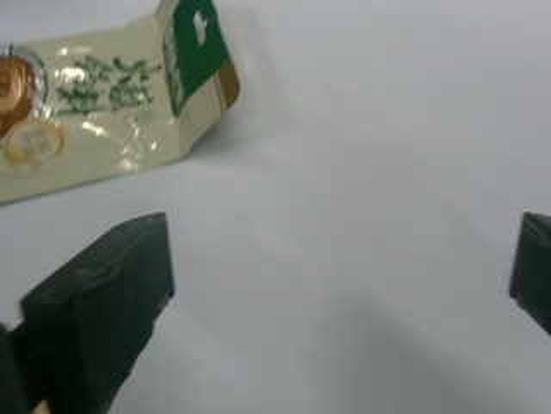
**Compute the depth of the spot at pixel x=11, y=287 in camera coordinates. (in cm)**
About 17.5 centimeters from the camera.

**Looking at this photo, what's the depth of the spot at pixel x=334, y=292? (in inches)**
That's 6.1 inches.

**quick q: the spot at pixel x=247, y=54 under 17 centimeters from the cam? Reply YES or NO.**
NO

